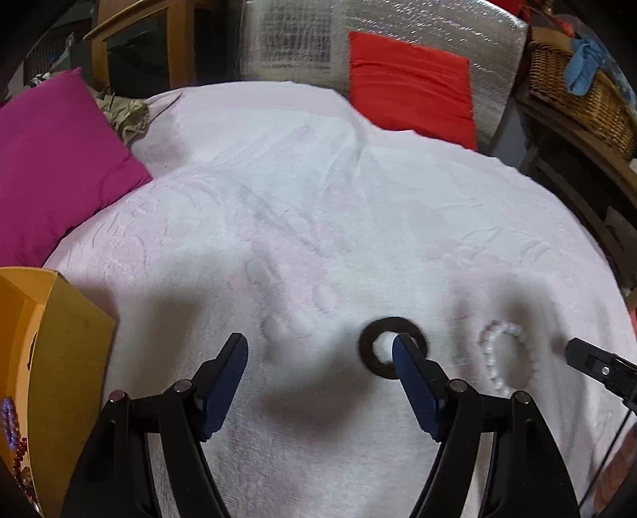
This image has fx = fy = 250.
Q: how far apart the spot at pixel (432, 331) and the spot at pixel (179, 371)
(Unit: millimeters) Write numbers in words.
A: one hundred sixty millimetres
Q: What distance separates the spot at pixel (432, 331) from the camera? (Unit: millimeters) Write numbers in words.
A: one hundred forty-eight millimetres
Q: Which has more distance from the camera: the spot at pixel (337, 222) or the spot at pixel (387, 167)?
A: the spot at pixel (387, 167)
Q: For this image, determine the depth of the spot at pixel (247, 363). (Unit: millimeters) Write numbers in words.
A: one hundred twenty-five millimetres
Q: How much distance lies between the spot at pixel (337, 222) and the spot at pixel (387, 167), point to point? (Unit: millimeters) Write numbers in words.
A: one hundred fifty-six millimetres
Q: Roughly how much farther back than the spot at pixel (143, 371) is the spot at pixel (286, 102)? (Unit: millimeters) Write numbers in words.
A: two hundred twenty-six millimetres
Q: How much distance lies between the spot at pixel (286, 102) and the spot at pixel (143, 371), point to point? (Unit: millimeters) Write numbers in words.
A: four hundred seventeen millimetres
